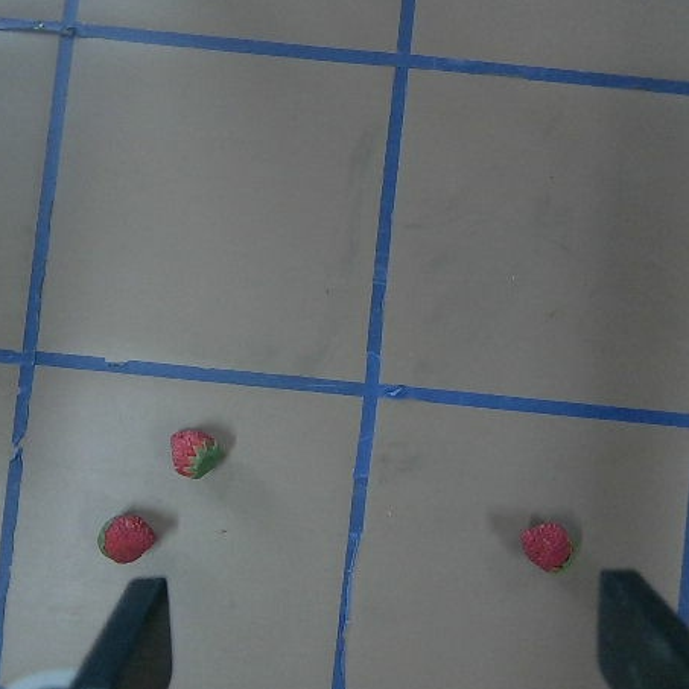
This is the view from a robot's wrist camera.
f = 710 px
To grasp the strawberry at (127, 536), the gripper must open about 3.2 cm.
